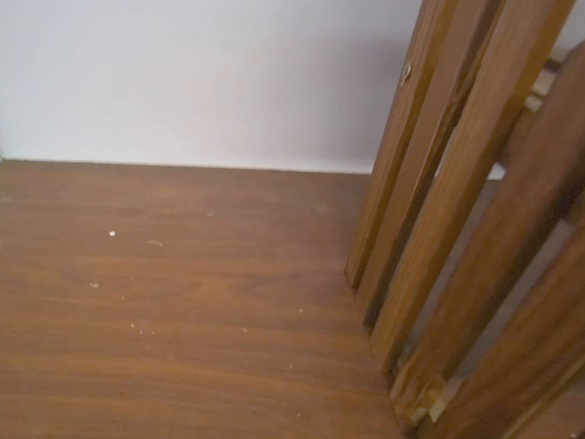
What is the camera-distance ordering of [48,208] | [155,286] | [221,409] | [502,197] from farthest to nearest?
1. [48,208]
2. [155,286]
3. [221,409]
4. [502,197]

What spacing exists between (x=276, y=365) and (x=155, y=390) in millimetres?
82

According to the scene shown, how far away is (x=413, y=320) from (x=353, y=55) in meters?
0.304

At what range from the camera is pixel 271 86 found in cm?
44.0

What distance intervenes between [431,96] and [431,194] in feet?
0.156

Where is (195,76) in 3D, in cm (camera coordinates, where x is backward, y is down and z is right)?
(-42.2, -15.2, -11.3)

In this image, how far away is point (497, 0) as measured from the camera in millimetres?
175

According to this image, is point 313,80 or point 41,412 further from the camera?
point 313,80

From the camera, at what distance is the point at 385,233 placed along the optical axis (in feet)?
0.861

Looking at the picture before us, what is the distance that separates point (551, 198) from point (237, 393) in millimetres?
176

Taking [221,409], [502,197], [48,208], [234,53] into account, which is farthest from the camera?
[234,53]

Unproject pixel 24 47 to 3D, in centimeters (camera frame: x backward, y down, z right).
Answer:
(-38.0, -18.4, -30.3)

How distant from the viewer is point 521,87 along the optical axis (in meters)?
0.162

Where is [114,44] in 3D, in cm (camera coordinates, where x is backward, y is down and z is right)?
(-39.5, -18.2, -19.8)

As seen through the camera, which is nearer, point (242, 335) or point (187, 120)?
point (242, 335)

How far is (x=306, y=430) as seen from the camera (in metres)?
0.208

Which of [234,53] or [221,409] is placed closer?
[221,409]

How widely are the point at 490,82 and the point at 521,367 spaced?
0.105 metres

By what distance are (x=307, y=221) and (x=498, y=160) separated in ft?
0.754

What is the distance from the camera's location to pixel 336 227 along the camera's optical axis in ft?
1.287

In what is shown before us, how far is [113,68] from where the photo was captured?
0.404m

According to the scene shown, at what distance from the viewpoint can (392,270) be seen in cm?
26.1

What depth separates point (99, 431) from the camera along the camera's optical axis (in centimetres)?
17.9
